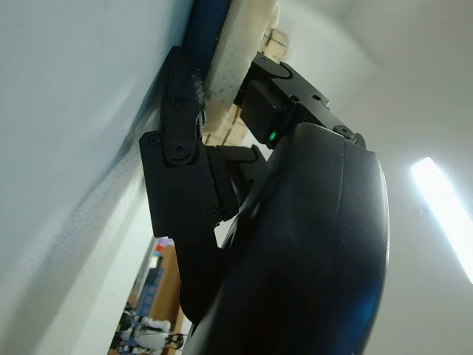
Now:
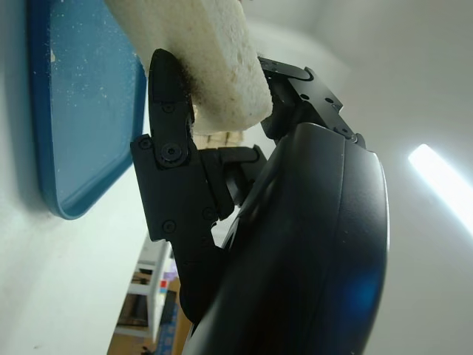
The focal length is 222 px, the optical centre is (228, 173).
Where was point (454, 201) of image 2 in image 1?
[444, 217]
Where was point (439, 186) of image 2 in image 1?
[433, 201]
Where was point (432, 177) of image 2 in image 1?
[429, 190]
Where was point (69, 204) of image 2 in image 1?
hidden
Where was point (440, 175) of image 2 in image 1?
[437, 190]
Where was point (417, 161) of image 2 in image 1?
[417, 173]
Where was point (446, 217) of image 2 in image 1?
[432, 231]
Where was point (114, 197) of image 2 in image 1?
hidden
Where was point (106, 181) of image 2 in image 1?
hidden
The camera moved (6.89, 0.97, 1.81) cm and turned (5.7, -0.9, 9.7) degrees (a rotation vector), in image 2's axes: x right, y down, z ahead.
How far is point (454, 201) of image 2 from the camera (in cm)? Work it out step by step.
Same point in image 1: (444, 217)
Lens distortion: too large to triangulate
Depth by eye ≈ 203.4 cm
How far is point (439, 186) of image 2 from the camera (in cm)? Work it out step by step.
Same point in image 1: (433, 201)
Lens distortion: small
With the camera's turn undone = (433, 201) rotated by (-5.7, 0.9, -9.7) degrees = (445, 188)
Disparity in x = 445 − 439 = 6 px, too small to triangulate
Depth by eye ≈ 214.1 cm
